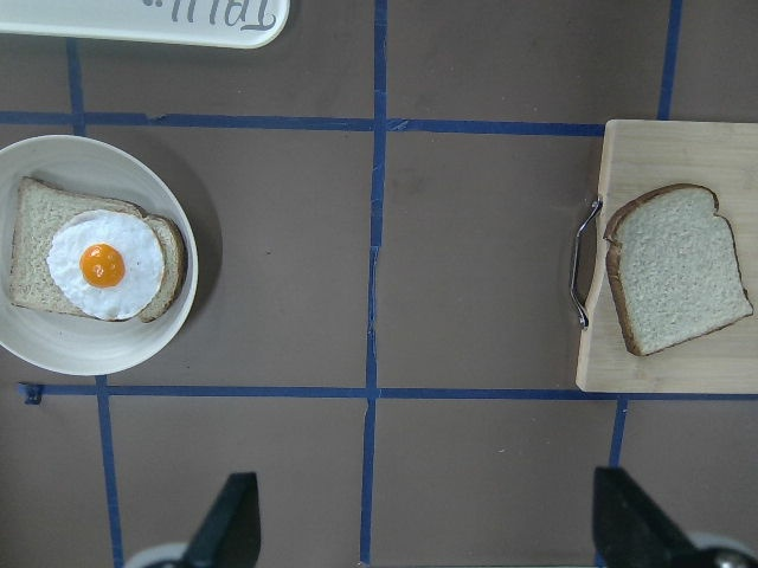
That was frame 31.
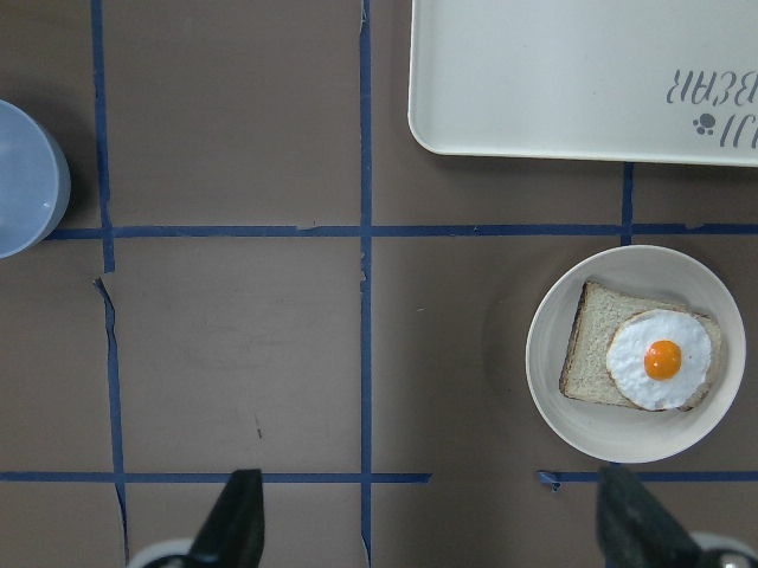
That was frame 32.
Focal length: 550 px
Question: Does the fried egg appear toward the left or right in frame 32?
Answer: right

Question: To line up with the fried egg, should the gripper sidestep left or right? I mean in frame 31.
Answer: left

